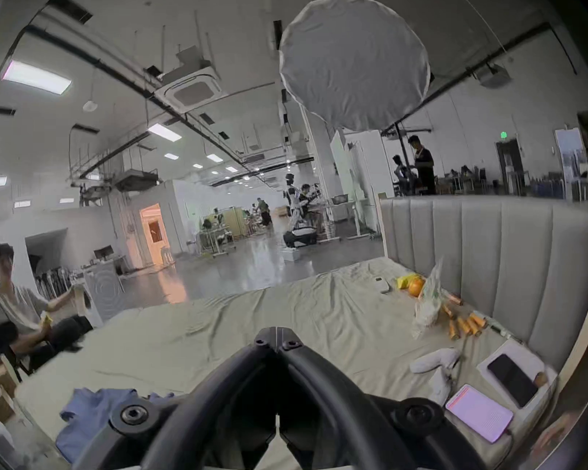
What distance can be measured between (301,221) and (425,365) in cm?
435.3

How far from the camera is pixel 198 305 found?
1097 mm

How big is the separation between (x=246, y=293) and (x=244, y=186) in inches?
265.01

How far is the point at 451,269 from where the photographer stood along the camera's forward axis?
1.995 ft

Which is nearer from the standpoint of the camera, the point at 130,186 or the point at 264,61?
the point at 264,61

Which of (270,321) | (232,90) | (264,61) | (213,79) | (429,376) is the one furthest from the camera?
(232,90)

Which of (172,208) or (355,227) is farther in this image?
(172,208)

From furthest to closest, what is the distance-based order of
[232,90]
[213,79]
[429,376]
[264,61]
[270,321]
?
[232,90] → [264,61] → [213,79] → [270,321] → [429,376]

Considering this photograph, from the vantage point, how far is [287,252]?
3.59 meters

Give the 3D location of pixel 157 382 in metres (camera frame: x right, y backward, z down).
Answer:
(-0.433, -0.453, 0.482)

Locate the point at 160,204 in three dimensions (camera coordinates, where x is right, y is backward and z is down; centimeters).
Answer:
(-488.4, -650.3, -118.0)

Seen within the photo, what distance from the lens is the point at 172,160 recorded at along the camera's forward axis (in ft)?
22.47

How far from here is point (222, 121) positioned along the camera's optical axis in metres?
7.07

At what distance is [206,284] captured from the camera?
10.698 feet

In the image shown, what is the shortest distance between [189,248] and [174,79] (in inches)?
223.10

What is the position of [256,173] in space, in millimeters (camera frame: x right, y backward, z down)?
(-1364, -7246, -2278)

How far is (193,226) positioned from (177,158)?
2833 millimetres

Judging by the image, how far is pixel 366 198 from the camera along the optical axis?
148.46 inches

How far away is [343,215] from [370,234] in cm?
192.3

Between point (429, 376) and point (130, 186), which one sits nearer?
point (429, 376)

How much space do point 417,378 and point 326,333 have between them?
344mm

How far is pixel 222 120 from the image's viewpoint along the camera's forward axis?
23.182 feet

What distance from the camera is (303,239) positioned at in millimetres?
4306
